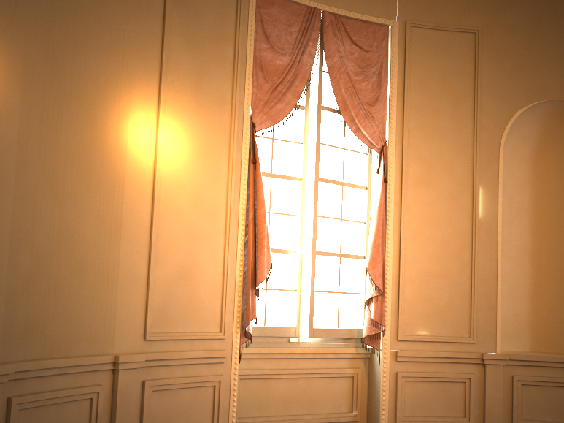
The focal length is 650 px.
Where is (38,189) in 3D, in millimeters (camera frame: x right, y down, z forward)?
(-1343, -118, 3629)

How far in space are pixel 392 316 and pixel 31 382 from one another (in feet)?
9.83

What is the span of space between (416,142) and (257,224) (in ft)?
5.68

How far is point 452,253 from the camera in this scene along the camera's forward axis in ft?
18.4

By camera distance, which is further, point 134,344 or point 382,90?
point 382,90

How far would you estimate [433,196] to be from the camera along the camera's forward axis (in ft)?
18.5

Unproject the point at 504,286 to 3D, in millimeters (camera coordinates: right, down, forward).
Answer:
(2031, 678, 5813)

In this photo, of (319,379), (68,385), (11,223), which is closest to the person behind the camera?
(11,223)

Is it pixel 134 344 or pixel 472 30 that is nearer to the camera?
pixel 134 344

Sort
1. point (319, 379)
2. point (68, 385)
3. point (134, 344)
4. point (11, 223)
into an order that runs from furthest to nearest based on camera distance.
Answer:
1. point (319, 379)
2. point (134, 344)
3. point (68, 385)
4. point (11, 223)

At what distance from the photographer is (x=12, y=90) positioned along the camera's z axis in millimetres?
3468

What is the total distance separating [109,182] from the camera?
4.12 m

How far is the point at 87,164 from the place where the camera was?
398cm

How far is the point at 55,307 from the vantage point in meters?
3.71

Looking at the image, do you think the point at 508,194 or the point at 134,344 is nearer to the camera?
the point at 134,344

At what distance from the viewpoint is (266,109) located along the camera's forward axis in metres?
5.17

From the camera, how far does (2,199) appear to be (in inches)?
133

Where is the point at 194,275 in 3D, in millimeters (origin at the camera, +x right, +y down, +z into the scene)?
(-625, 455, 4631)

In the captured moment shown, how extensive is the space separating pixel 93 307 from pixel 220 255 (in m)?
1.12

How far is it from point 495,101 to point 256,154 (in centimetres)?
231

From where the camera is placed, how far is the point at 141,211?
4.33 metres

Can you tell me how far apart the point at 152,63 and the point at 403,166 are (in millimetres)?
2316

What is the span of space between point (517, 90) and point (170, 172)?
10.7 feet
